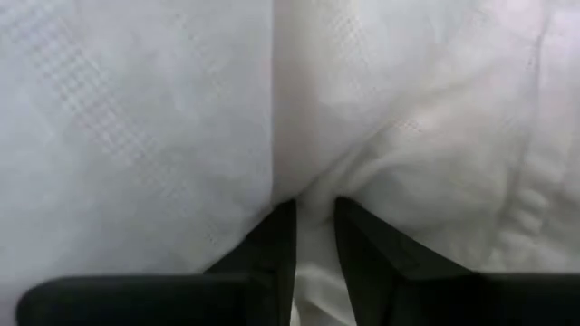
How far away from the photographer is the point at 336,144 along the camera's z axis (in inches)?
3.86

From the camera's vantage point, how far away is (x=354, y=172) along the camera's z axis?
0.336 feet

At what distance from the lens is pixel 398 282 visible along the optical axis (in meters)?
0.06

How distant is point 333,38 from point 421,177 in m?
0.06

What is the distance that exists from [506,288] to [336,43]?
75 mm

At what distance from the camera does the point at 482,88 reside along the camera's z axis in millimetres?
97

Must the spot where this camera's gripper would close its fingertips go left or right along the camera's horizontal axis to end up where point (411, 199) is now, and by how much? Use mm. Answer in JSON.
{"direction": "right", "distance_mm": 33}

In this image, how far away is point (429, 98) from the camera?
0.319ft

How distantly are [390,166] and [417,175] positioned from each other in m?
0.01

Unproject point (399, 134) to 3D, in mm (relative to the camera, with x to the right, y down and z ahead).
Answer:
(37, -10, 99)

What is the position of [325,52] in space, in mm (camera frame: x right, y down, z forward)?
(11, -34, 89)

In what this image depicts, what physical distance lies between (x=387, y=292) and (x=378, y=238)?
0.49 inches

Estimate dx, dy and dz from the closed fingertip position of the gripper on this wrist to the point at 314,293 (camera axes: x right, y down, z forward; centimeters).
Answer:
(-0.1, 3.2, 0.4)

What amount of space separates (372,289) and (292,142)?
50mm

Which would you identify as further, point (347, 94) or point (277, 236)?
point (347, 94)

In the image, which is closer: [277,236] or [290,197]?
[277,236]

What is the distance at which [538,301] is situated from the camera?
0.04m

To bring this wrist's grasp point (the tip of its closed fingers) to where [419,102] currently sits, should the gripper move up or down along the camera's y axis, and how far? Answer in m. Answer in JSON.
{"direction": "up", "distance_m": 0.039}

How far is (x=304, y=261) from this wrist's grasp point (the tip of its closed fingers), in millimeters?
19

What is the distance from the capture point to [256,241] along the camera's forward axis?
0.07m

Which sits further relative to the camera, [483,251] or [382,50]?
[483,251]

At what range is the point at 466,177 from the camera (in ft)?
0.34

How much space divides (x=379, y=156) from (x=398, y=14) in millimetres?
44

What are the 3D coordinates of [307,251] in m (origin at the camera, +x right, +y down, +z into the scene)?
(0.007, 0.033, 0.110)

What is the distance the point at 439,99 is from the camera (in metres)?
0.10
